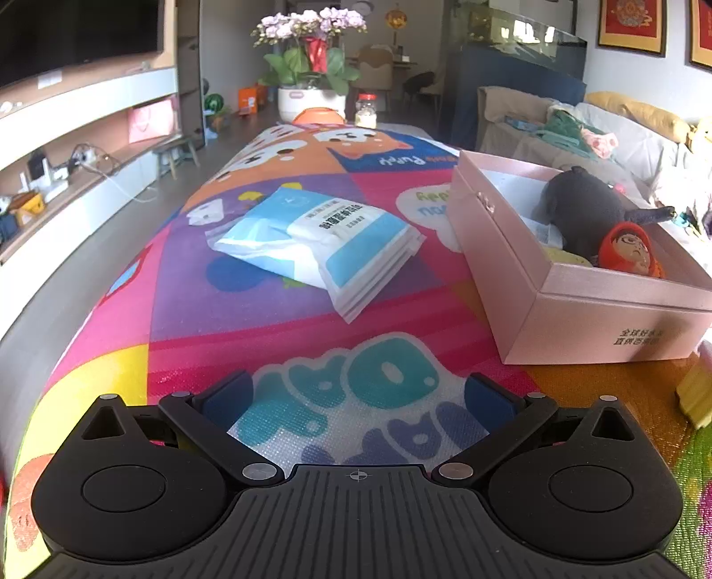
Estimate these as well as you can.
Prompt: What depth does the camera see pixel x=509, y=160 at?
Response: 273 mm.

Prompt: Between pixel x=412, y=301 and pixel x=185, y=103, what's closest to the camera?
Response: Pixel x=412, y=301.

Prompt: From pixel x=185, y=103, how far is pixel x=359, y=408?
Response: 2727 mm.

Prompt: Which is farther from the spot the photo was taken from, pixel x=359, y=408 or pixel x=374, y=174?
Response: Pixel x=374, y=174.

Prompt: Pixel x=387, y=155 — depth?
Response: 420 mm.

